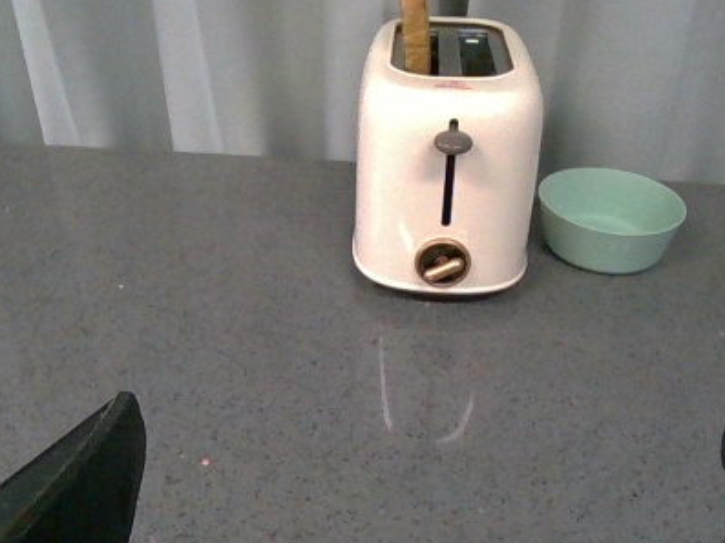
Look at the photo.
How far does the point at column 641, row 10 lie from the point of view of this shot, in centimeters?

around 65.8 cm

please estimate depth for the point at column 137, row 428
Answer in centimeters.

around 9.9 cm

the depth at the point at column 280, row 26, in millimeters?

around 726 mm

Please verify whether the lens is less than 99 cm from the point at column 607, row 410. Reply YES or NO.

YES

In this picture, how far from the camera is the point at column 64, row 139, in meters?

around 0.805 m

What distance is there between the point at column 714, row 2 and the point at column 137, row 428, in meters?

around 0.708 m

